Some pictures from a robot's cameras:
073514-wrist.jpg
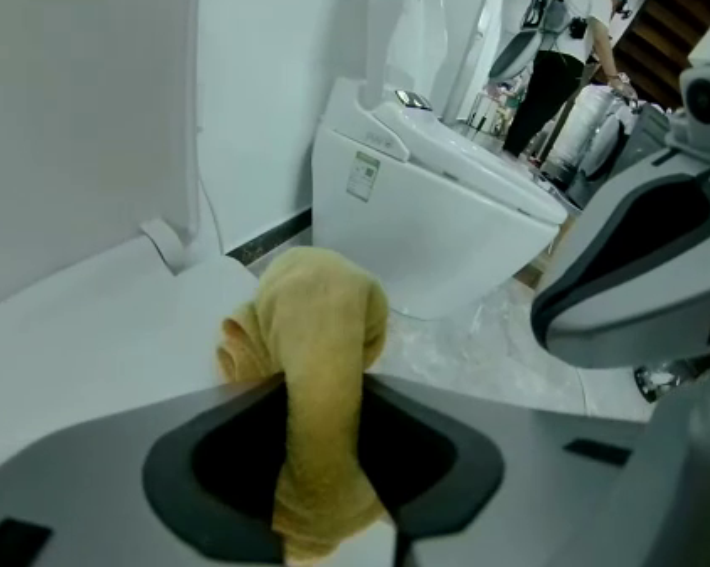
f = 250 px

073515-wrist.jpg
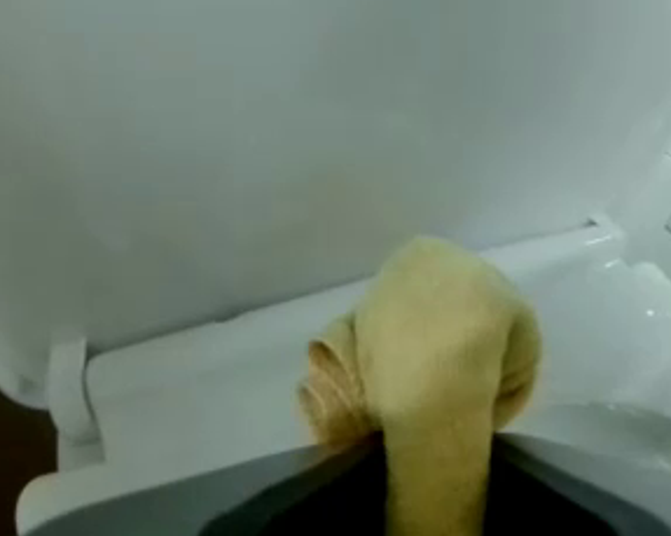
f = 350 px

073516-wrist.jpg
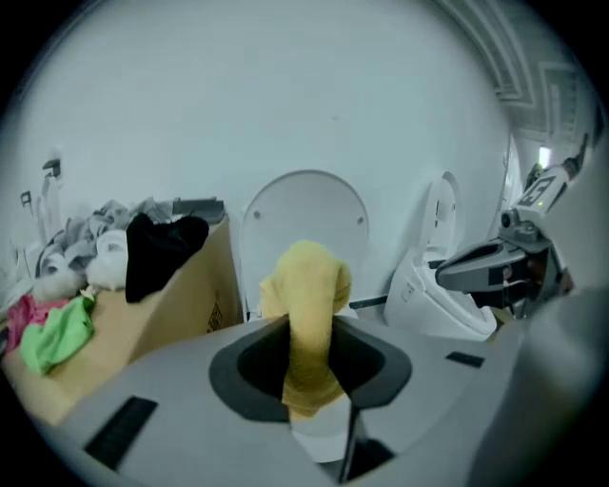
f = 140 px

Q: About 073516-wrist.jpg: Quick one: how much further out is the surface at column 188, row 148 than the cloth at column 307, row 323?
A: 28.9 centimetres
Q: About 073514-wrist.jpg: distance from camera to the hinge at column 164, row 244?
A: 11.9 centimetres
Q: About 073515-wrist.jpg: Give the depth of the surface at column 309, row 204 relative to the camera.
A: 11.3 centimetres
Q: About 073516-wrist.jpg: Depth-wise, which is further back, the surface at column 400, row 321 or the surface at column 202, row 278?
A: the surface at column 400, row 321
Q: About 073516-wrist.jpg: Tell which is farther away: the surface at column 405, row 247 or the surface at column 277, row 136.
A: the surface at column 405, row 247
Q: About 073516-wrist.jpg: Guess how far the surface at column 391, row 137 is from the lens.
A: 49.3 centimetres
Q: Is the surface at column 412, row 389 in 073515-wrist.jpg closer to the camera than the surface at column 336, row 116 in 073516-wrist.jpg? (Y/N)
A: Y
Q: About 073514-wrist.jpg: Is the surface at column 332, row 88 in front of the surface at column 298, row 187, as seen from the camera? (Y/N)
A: Y
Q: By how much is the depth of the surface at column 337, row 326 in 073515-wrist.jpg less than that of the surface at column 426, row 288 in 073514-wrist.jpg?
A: 54.5 centimetres
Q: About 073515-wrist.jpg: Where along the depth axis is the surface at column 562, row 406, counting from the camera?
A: 12.5 centimetres
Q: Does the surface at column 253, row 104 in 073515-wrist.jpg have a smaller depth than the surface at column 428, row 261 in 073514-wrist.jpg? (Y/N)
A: Y
